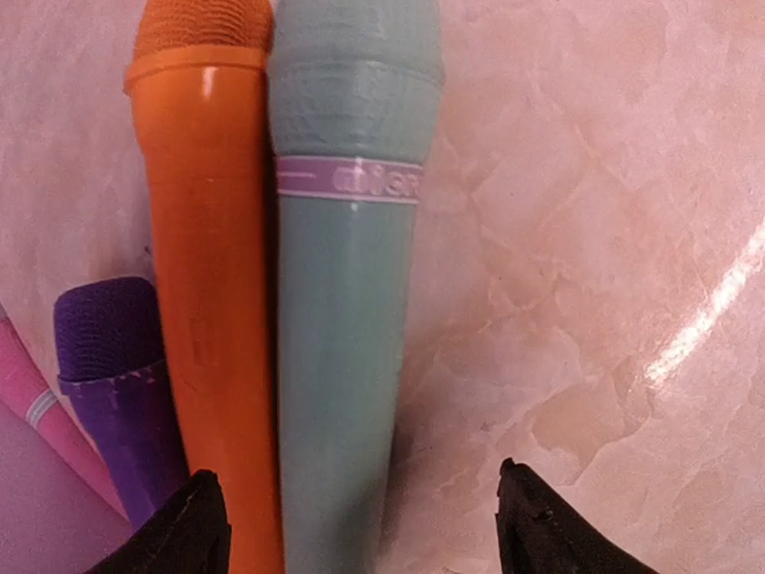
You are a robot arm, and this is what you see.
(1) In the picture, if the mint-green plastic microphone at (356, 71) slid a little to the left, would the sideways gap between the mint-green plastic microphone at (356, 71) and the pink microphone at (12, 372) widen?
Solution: no
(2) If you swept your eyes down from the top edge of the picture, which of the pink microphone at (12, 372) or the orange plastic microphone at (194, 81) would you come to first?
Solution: the orange plastic microphone
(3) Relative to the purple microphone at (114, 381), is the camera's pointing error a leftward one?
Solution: no
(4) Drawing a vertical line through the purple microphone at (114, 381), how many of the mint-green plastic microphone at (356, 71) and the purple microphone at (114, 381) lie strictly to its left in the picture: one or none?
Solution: none
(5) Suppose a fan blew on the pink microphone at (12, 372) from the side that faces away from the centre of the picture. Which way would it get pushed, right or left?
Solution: right
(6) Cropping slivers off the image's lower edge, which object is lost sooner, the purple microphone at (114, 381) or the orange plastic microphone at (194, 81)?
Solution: the purple microphone
